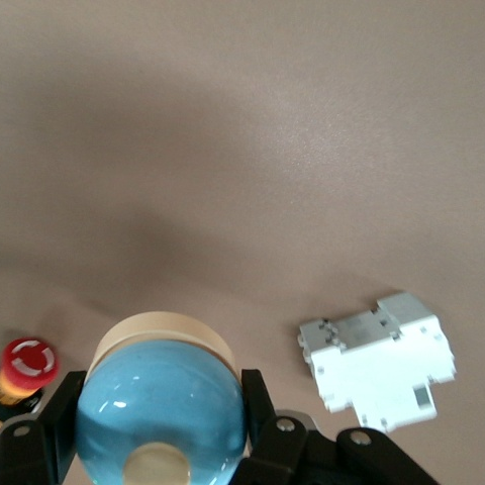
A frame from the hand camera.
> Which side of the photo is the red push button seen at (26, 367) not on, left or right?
right
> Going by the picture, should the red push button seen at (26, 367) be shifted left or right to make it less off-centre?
right
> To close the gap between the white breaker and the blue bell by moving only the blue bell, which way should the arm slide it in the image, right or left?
right
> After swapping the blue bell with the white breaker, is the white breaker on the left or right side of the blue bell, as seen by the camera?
left
